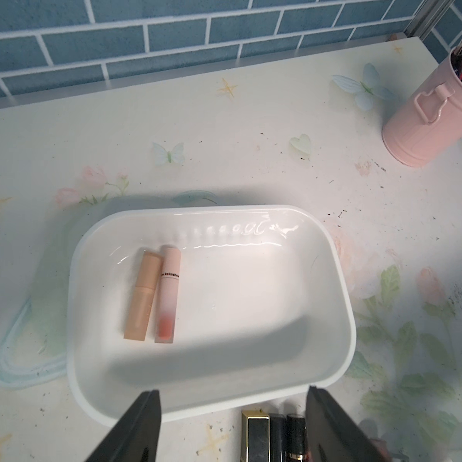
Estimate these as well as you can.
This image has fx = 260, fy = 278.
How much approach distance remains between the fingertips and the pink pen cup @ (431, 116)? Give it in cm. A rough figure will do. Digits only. 32
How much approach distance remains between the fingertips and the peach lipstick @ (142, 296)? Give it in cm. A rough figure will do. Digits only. 15
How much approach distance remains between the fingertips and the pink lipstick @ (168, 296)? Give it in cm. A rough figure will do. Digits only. 15
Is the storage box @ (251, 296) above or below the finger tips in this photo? above
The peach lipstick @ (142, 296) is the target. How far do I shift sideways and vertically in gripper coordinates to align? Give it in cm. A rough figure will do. 9 to the left and 7 down
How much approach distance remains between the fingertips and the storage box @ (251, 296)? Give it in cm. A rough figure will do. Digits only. 18
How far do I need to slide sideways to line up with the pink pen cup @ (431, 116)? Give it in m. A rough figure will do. 0.27 to the right
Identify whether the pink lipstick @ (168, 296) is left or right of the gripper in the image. left
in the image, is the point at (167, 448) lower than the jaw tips yes
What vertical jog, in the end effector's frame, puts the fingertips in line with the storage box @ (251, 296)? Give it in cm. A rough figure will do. 9 down
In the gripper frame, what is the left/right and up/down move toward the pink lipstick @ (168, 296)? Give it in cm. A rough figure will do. 7 to the left and 7 down
